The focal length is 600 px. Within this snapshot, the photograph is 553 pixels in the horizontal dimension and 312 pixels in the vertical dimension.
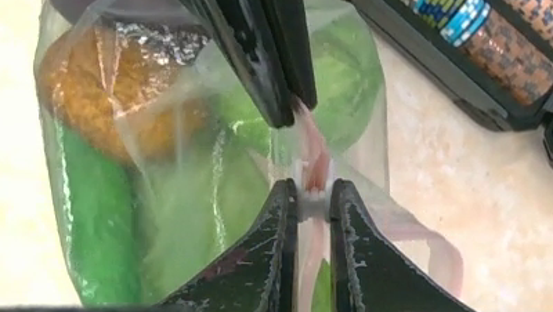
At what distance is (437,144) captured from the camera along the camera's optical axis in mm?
462

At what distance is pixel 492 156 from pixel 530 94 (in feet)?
0.25

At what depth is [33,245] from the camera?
1.346ft

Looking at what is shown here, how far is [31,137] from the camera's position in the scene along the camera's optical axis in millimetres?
408

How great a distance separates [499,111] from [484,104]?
0.01 meters

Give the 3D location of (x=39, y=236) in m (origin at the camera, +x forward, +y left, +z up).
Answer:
(0.411, 0.153, -0.052)

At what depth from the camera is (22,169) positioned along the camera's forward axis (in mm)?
408

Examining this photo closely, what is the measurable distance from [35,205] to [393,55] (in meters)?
0.27

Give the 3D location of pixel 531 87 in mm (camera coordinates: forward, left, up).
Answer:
(407, -181, 48)

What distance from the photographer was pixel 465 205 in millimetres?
468

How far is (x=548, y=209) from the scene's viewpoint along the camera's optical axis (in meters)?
0.48

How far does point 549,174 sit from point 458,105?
0.359 ft

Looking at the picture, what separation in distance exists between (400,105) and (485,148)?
0.268ft

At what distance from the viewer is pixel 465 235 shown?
469 millimetres

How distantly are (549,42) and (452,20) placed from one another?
0.270 ft

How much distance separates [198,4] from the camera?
120mm

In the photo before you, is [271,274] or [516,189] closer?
[271,274]

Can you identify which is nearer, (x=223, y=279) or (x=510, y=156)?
(x=223, y=279)

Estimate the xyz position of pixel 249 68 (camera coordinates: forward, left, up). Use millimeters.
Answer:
(123, 5, 18)

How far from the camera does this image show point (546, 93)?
1.369 ft
